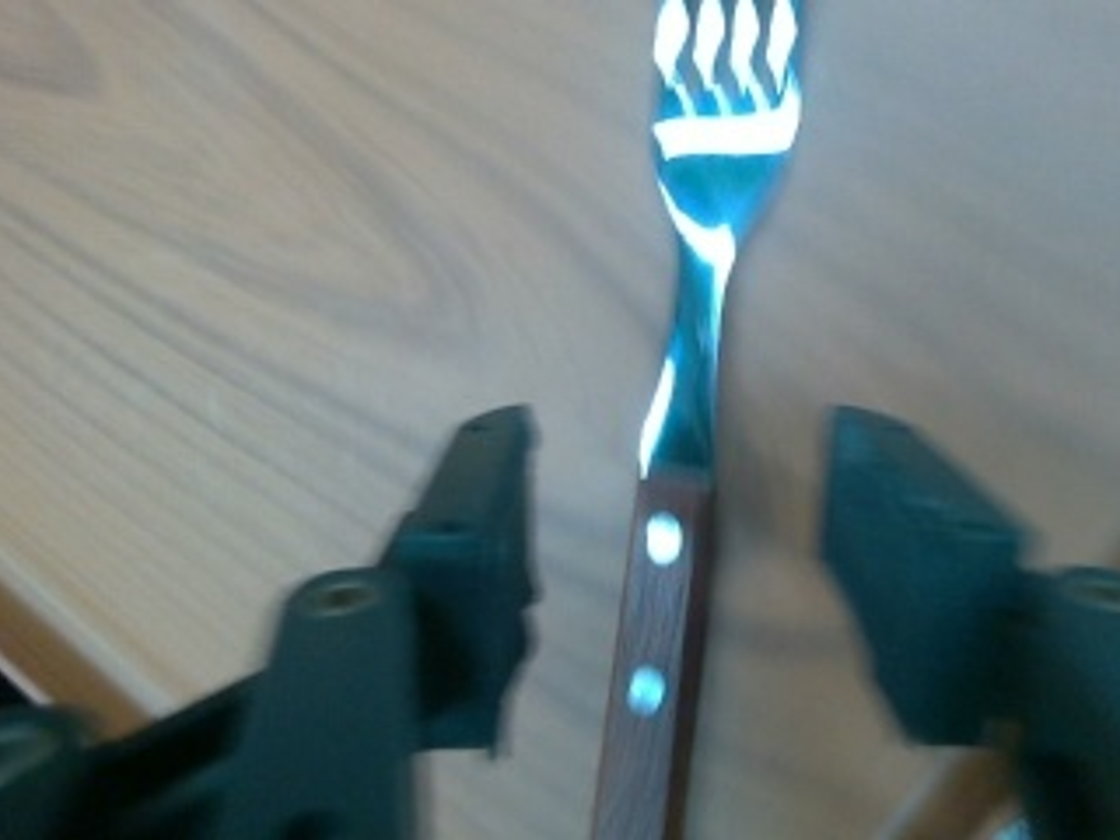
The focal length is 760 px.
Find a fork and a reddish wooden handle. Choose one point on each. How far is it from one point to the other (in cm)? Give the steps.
Fork: pixel (729, 113), depth ≈ 13.3 cm
Reddish wooden handle: pixel (670, 547), depth ≈ 13.4 cm
Gap in the image plane ≈ 7.7 cm
Depth gap = 13.4 - 13.3 = 0.1 cm
Distance = √(gap in the image plane² + depth gap²) = √(7.7² + 0.1²) = 7.7 cm
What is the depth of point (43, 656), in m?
0.17
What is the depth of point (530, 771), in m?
0.15
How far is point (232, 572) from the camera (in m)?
0.16
